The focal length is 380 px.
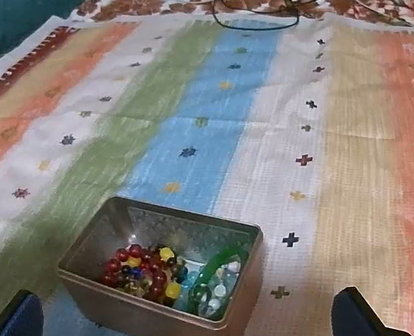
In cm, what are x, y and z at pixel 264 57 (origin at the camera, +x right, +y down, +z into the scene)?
(10.0, -19.3, 64.1)

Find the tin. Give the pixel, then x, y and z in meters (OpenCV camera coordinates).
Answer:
[157,328], at (-0.035, 0.115, 0.256)

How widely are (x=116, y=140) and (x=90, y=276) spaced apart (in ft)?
0.772

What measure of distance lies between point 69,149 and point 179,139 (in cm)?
15.6

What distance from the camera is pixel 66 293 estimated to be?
0.325 meters

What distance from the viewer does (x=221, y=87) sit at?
579 mm

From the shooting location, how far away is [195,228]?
314mm

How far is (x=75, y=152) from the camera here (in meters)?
0.497

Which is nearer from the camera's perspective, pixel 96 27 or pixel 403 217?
pixel 403 217

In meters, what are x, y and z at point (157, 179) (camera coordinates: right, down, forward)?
(-0.057, 0.013, 0.440)

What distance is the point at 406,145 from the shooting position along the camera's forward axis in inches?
16.72

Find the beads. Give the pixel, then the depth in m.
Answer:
(142, 269), 0.336 m

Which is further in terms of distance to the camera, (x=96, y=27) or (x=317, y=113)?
(x=96, y=27)

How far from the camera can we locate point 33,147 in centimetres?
52.2

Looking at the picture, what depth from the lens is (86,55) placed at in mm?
763

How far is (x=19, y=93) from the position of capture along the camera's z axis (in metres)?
0.684

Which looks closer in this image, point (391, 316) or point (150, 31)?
point (391, 316)

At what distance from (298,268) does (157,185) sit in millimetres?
189

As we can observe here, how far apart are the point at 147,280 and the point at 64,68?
0.556m
